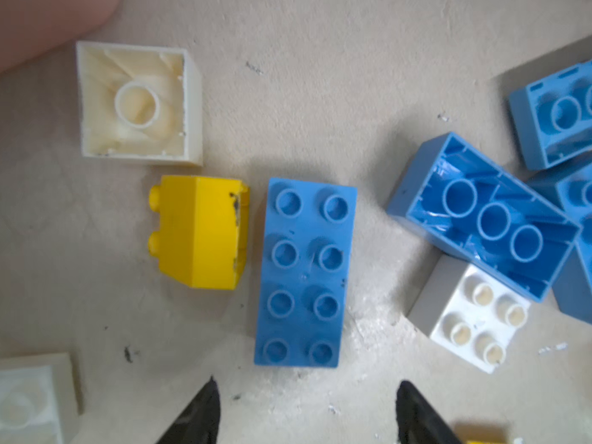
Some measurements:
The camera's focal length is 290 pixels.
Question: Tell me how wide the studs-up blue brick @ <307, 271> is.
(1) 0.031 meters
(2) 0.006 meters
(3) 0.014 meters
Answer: 1

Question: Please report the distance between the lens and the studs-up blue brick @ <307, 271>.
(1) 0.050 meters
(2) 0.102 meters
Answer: 2

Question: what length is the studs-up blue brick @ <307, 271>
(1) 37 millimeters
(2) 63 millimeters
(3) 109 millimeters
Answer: 2

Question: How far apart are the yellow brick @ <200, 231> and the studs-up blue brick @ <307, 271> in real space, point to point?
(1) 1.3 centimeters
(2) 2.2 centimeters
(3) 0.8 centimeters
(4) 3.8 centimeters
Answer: 4

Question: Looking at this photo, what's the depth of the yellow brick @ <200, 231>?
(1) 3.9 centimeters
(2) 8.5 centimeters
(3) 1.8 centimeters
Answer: 2

